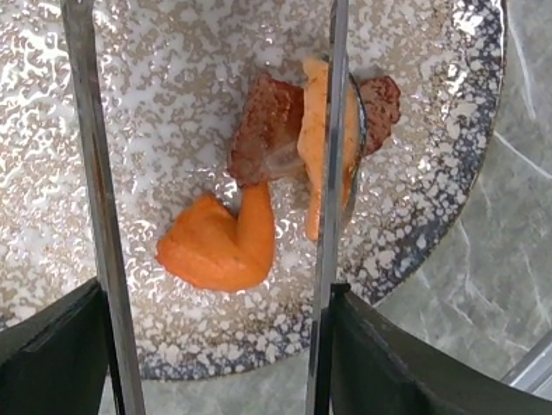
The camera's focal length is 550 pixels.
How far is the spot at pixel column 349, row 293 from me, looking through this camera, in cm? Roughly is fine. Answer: approximately 13 cm
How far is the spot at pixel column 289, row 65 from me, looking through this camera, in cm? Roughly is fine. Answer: approximately 23 cm
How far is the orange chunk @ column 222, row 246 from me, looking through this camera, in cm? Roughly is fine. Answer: approximately 23 cm
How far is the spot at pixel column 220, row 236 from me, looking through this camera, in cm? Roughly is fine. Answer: approximately 23 cm
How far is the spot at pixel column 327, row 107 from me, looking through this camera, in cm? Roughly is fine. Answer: approximately 21 cm
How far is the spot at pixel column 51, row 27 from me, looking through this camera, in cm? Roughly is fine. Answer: approximately 21 cm
